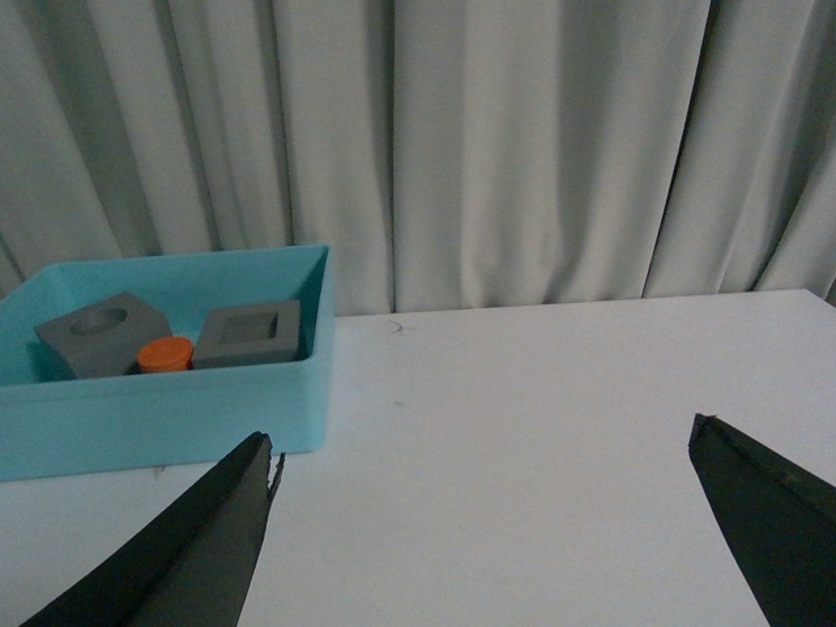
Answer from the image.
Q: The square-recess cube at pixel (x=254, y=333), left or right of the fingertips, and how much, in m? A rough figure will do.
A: 0.16 left
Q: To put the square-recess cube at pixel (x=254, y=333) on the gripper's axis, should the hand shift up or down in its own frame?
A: down
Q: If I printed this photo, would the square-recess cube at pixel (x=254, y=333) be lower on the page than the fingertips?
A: no
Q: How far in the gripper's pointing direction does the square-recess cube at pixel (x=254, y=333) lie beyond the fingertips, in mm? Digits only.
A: 332
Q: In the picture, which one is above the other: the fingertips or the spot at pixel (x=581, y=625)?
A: the fingertips
